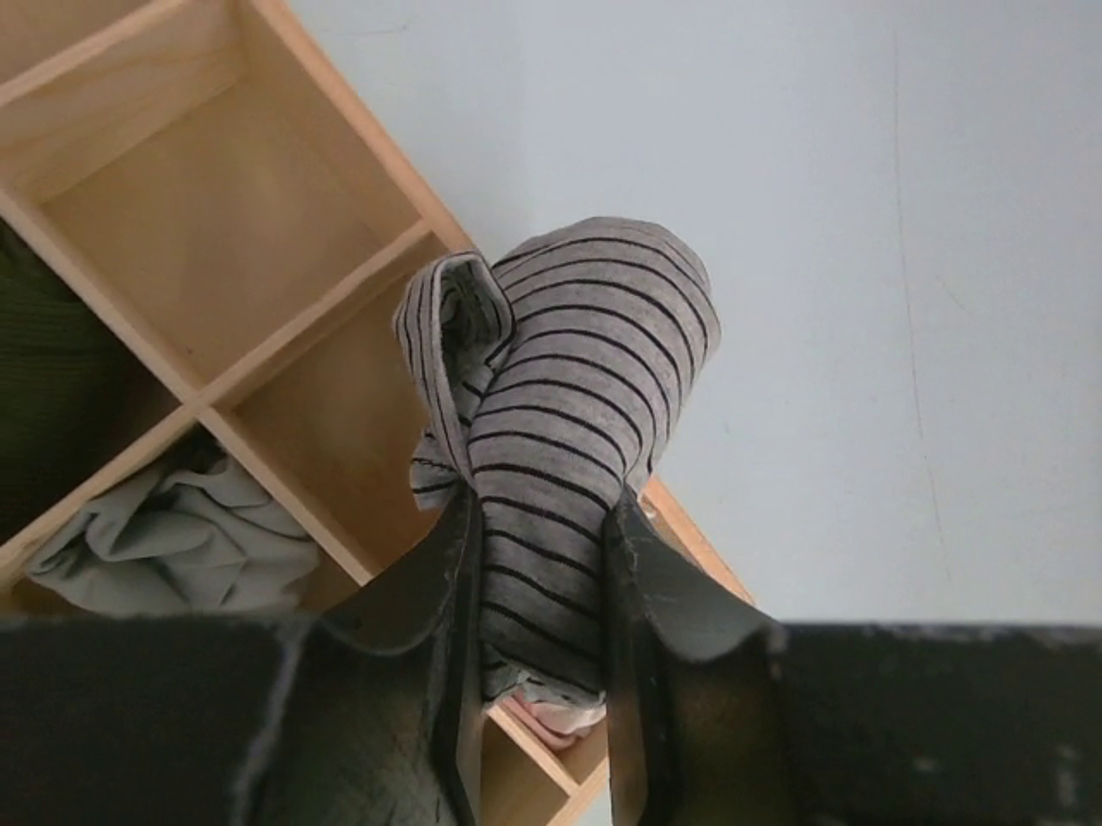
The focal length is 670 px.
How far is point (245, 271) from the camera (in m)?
0.217
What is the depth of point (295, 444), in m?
0.218
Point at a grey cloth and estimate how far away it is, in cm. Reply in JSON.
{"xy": [557, 360], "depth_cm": 13.2}
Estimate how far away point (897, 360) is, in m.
0.307
